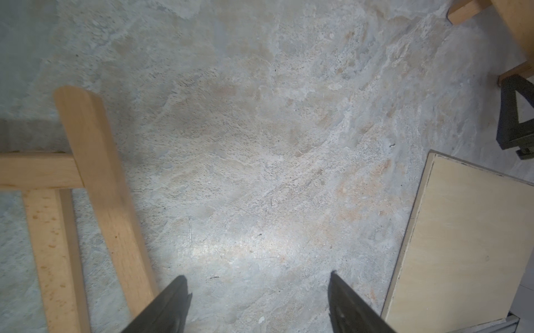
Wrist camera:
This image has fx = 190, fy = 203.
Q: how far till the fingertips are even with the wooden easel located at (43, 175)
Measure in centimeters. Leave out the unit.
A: 3.6
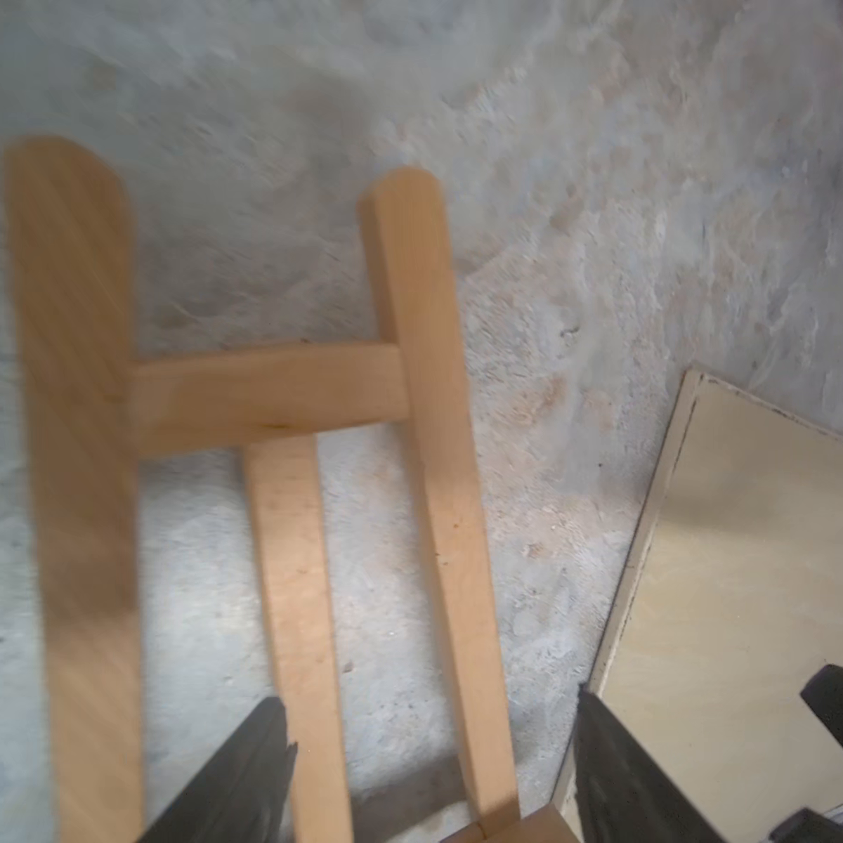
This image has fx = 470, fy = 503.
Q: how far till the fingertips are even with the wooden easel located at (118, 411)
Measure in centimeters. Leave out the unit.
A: 2.4
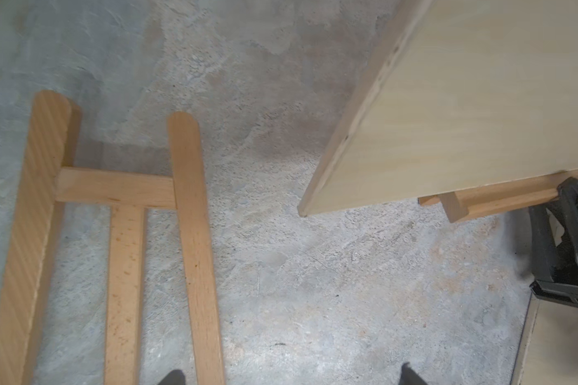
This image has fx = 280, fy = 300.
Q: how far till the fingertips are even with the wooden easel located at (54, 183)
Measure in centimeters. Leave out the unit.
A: 8.3
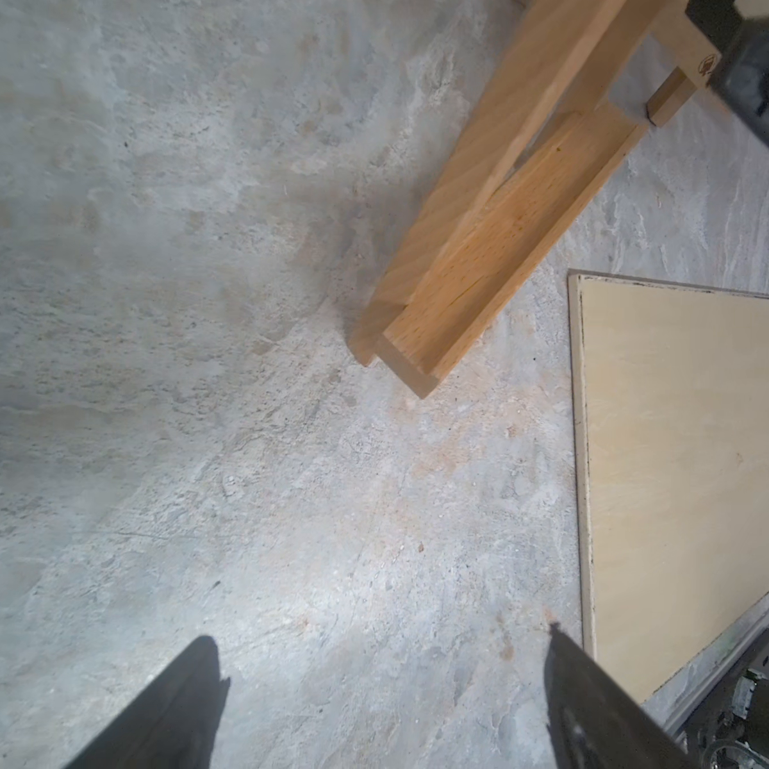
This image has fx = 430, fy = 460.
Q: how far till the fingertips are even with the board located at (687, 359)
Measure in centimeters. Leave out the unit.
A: 27.7
